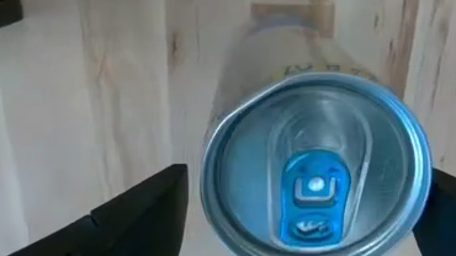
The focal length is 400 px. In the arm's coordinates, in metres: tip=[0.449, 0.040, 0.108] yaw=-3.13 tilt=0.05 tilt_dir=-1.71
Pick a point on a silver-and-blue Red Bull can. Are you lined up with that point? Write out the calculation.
Silver-and-blue Red Bull can: at (316, 184)
Going straight down, the gripper lands at: (299, 182)
Offset right in the picture ≈ 0.002 m
Offset up in the picture ≈ 0.010 m
Picture right, in the arm's axes = (cos(yaw), sin(yaw)) = (cos(-3.13), sin(-3.13)) = (-1.000, -0.012)
Picture up, in the arm's axes = (-sin(yaw), cos(yaw)) = (0.012, -1.000)
Move = offset right × picture right + offset up × picture up = 0.002 × (-1.000, -0.012) + 0.010 × (0.012, -1.000) = (-0.002, -0.010) m
Target = tip + move = (0.449, 0.040) + (-0.002, -0.010) = (0.447, 0.030) m
Distance to move = √((-0.002)² + (-0.010)²) = 0.010 m
Lined up (within 0.02 m)? 0.010 < 0.02, so yes
